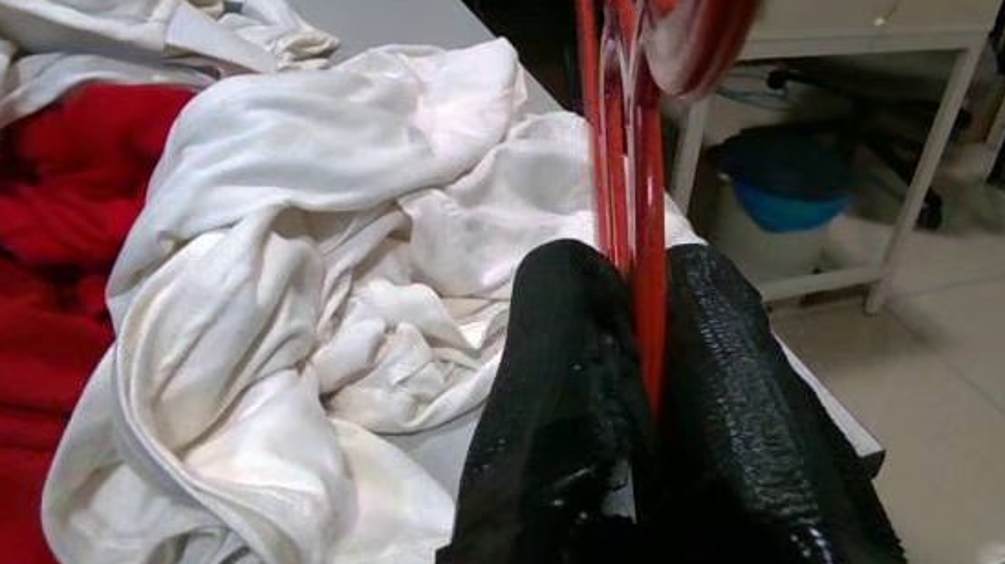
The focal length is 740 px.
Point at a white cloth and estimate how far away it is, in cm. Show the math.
Position in the image: (310, 281)
Edges: (120, 257), (467, 410)
Span in the image = sqrt((467 - 120)**2 + (410 - 257)**2) = 379 px
Real span ~ 12.6 cm
Depth = focal length * real span / span in the image = 740 * 12.6 / 379 = 24.6 cm
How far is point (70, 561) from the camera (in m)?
0.196
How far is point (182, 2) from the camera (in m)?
0.339
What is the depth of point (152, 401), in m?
0.196
